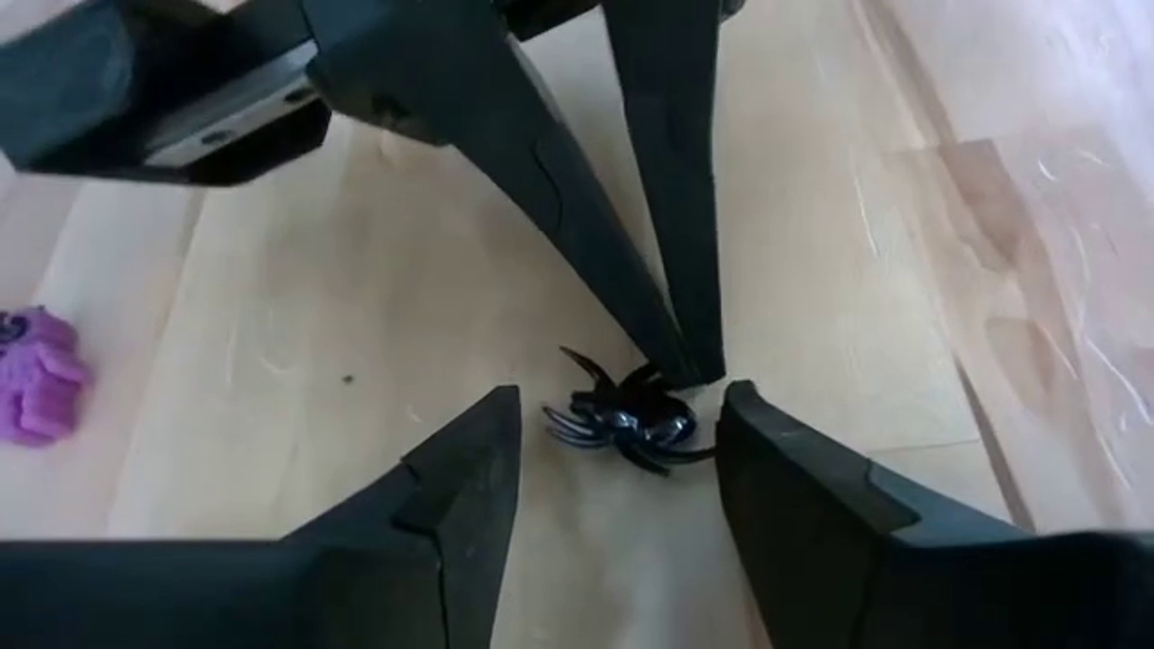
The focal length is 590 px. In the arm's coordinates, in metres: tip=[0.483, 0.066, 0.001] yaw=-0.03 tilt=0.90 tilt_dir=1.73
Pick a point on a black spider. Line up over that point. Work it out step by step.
Black spider: at (631, 417)
Where the gripper would land: (626, 422)
Error right in the image ≈ 0.001 m
Error up in the image ≈ 0.001 m
Image right, in the arm's axes = (cos(yaw), sin(yaw)) = (cos(-0.03), sin(-0.03)) = (1.000, -0.030)
Image up, in the arm's axes = (-sin(yaw), cos(yaw)) = (0.030, 1.000)
Move = error right · image right + error up · image up = 0.001 · (1.000, -0.030) + 0.001 · (0.030, 1.000) = (0.001, 0.001) m
Target = tip + move = (0.483, 0.066) + (0.001, 0.001) = (0.484, 0.067) m
Distance to move = √(0.001² + 0.001²) = 0.001 m
Lined up already (within 0.02 m)? 0.001 < 0.02, so yes
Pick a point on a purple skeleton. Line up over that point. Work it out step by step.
Purple skeleton: at (45, 375)
Where the gripper would land: (626, 422)
Error right in the image ≈ -0.135 m
Error up in the image ≈ 0.018 m
Image right, in the arm's axes = (cos(yaw), sin(yaw)) = (cos(-0.03), sin(-0.03)) = (1.000, -0.030)
Image up, in the arm's axes = (-sin(yaw), cos(yaw)) = (0.030, 1.000)
Move = error right · image right + error up · image up = -0.135 · (1.000, -0.030) + 0.018 · (0.030, 1.000) = (-0.134, 0.022) m
Target = tip + move = (0.483, 0.066) + (-0.134, 0.022) = (0.349, 0.088) m
Distance to move = √((-0.134)² + 0.022²) = 0.136 m
Lined up already (within 0.02 m)? 0.136 ≥ 0.02, so no
